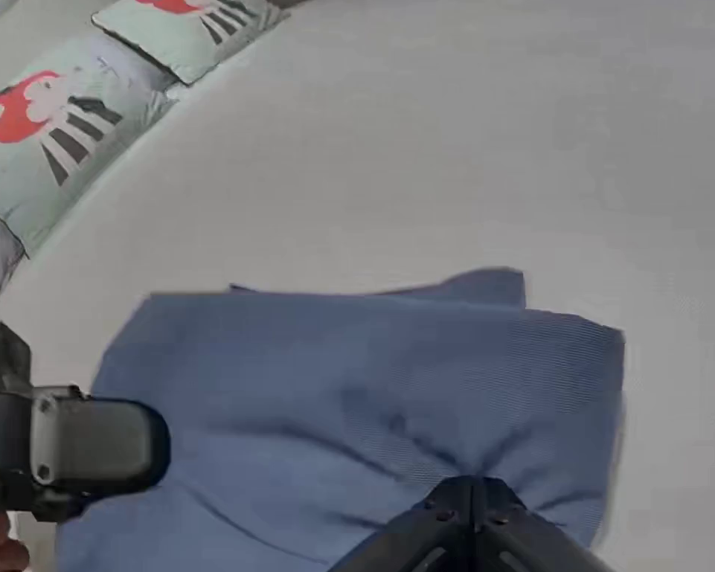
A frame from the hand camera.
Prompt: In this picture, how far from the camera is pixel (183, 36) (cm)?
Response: approximately 91.1 cm

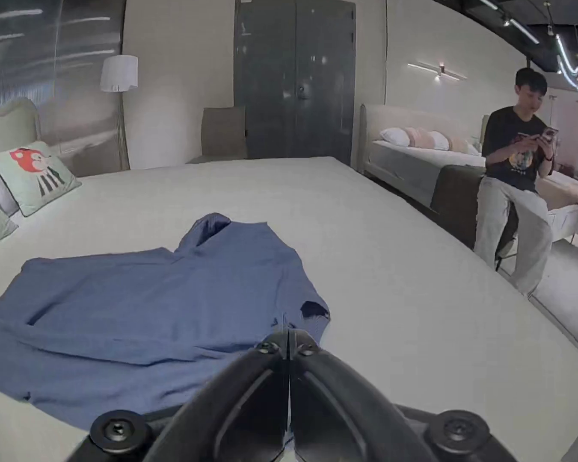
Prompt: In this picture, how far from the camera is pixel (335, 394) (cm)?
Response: approximately 6.5 cm

